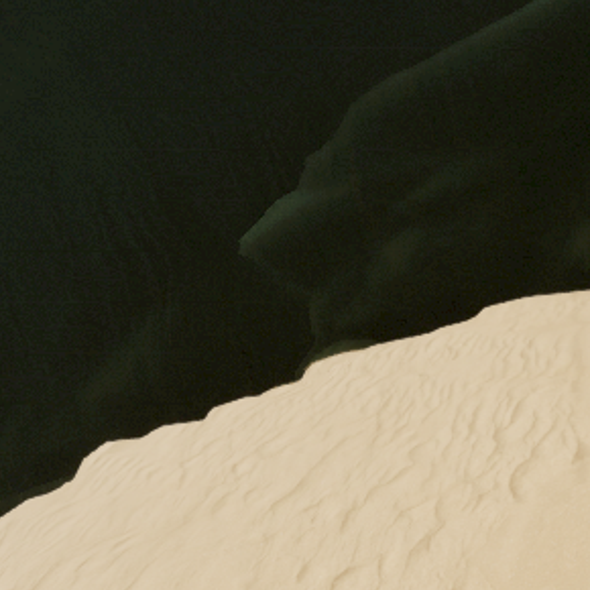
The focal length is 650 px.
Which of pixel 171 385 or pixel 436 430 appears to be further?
pixel 171 385

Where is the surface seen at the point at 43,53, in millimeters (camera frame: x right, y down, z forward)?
(-9078, -8817, 23287)

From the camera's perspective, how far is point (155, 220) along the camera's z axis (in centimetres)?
2409

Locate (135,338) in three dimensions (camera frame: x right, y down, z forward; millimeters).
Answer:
(-5749, 1481, 24060)

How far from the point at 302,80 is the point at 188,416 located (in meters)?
12.2

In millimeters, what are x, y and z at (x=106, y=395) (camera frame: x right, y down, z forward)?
(-6756, 3528, 24192)

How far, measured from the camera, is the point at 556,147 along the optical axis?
15.4 metres

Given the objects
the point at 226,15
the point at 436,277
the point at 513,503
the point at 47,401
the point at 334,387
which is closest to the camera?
the point at 513,503

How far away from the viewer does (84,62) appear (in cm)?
2304

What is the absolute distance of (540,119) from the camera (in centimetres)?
1574

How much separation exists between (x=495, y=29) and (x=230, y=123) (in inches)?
389

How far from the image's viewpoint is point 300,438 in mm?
10119

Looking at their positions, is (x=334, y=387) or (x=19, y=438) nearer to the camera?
(x=334, y=387)

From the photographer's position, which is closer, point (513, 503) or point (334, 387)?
point (513, 503)

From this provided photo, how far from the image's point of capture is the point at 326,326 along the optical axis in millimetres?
17200

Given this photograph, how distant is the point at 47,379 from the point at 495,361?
2126cm

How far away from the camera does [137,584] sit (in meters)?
8.14

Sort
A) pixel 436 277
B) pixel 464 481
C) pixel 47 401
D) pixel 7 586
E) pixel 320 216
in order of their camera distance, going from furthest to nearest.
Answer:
pixel 47 401 → pixel 320 216 → pixel 436 277 → pixel 7 586 → pixel 464 481

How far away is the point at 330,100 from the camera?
2112cm

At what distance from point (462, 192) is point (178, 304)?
1202 centimetres

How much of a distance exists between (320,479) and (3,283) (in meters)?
22.2

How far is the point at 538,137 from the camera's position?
618 inches

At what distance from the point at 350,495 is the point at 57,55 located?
2115 cm
